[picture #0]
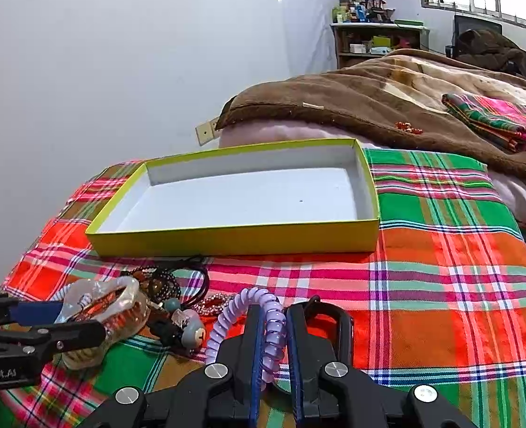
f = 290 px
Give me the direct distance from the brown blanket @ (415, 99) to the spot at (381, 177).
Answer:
46.3 cm
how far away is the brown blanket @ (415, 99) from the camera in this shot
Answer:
60.5 cm
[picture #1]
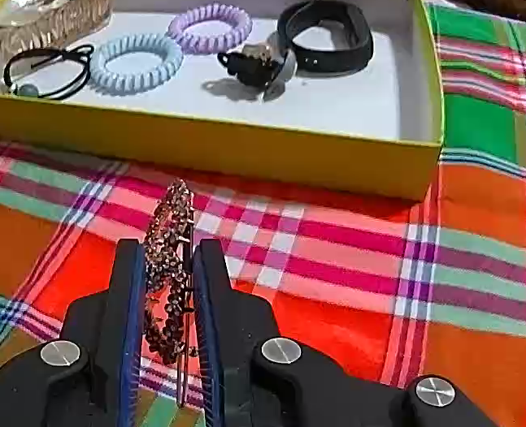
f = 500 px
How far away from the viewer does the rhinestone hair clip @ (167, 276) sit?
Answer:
11.6 cm
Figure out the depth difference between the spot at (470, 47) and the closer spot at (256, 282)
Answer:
10.1 cm
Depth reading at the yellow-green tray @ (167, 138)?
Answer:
21.0 cm
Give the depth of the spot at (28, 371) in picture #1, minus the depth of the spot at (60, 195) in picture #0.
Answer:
-74.3 cm
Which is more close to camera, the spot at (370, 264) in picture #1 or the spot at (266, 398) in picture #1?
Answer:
the spot at (266, 398) in picture #1
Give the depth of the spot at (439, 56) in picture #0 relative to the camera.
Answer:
124.7 cm
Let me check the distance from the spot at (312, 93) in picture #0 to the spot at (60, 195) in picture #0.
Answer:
85.2 cm
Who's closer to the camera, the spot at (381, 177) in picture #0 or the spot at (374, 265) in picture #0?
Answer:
the spot at (374, 265) in picture #0
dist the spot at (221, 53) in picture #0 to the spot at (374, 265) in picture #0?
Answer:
132.1 cm
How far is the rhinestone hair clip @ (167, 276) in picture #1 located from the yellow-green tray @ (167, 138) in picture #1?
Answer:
10.7 cm
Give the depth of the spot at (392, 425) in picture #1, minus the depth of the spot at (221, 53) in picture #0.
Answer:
-113.8 cm
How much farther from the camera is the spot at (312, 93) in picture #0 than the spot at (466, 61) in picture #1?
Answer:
26.6 cm
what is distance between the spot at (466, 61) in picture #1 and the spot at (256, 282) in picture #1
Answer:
19.5 cm
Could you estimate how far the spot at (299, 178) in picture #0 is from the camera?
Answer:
31.9 cm
